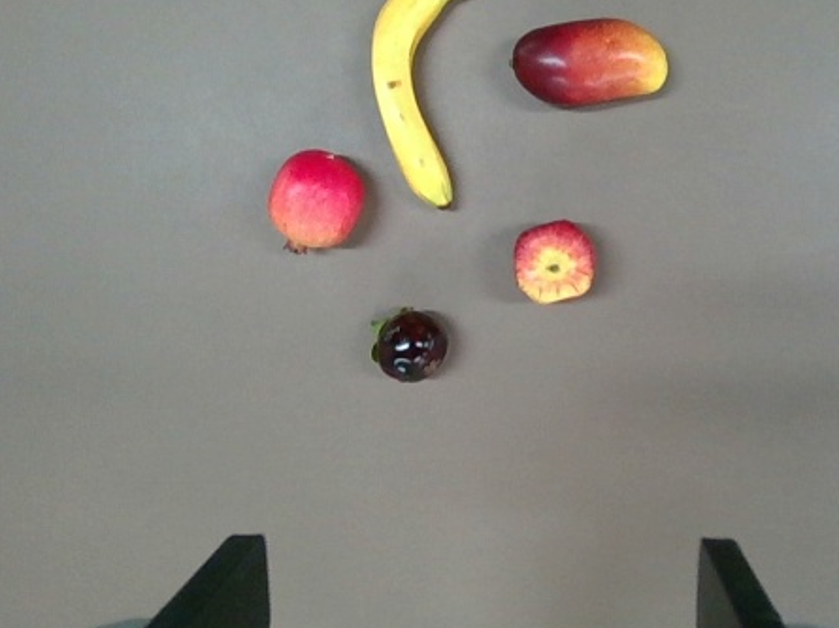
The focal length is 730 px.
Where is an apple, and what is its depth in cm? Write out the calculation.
Pixel: (555, 263)
Edge pixels: (516, 270), (595, 254)
Apparent span = sqrt((595 - 516)**2 + (270 - 254)**2) = 81 px
Physical span ~ 6.4 cm
Depth = focal length * physical span / apparent span = 730 * 6.4 / 81 = 57.7 cm
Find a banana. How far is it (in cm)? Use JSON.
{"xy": [410, 87], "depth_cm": 59.2}
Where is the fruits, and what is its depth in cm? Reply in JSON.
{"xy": [411, 347], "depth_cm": 60.9}
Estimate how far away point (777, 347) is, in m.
0.641
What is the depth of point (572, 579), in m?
0.685
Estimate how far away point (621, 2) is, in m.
0.601
